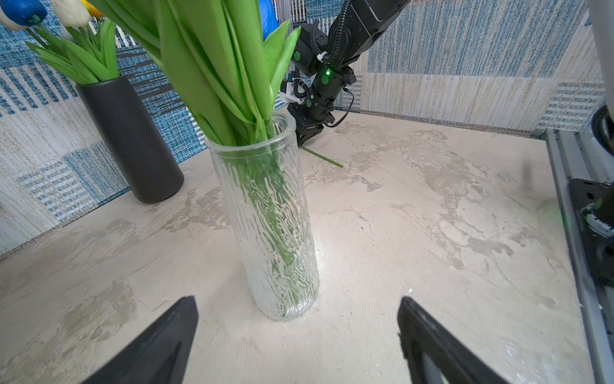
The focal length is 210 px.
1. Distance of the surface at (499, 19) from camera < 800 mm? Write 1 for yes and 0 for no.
1
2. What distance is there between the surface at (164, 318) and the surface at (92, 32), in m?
~0.417 m.
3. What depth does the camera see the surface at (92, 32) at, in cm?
~30.6 cm.
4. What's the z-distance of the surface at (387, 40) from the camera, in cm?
~59.4 cm.
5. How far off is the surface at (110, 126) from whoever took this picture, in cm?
~35.2 cm.
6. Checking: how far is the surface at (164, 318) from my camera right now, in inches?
~3.0 in.
